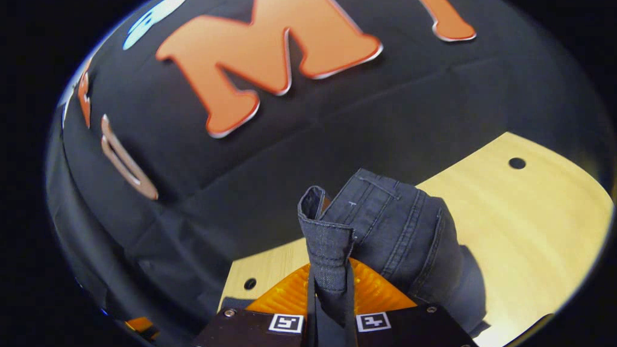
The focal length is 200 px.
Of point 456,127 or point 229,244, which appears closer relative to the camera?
point 456,127

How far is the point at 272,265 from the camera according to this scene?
0.487 m

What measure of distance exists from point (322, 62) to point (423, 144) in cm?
29.9

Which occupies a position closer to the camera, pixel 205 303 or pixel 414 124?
pixel 414 124

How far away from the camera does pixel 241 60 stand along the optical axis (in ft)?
1.012

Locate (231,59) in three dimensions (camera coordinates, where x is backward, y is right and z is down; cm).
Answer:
(-30.6, -16.4, -26.5)

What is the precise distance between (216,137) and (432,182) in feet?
1.740

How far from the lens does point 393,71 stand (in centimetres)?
30.4

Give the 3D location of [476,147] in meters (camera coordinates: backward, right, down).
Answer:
(-0.369, 0.448, -0.086)

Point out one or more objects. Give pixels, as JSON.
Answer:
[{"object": "dark jeans", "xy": [397, 230]}, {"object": "table", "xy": [530, 212]}]

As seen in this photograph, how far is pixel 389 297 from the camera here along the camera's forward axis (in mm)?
74

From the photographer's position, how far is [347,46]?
0.286 metres

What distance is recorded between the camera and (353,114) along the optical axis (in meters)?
0.358

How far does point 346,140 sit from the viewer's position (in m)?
0.390

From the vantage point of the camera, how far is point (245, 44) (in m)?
0.291

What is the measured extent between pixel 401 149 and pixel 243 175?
364mm

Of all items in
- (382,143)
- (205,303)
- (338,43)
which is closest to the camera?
(338,43)

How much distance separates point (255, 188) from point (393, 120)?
35.5cm
